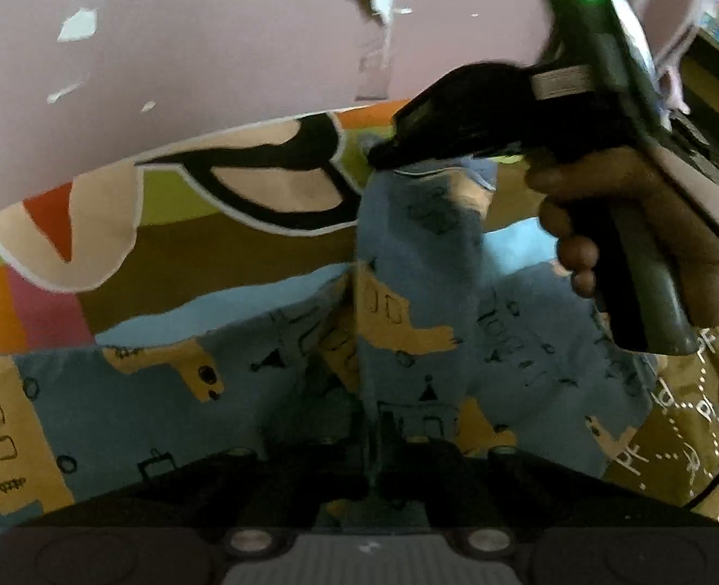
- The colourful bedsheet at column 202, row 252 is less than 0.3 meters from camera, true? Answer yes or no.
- Yes.
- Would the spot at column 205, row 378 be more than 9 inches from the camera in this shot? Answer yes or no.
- No.
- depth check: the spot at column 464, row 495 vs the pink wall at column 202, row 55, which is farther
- The pink wall at column 202, row 55 lies farther out.
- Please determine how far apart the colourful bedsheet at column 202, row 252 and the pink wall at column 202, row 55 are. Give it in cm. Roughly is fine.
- My estimate is 17 centimeters.
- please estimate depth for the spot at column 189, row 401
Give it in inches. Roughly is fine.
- Around 6 inches.
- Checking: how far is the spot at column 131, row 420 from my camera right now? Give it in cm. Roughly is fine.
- Depth: 14 centimeters.
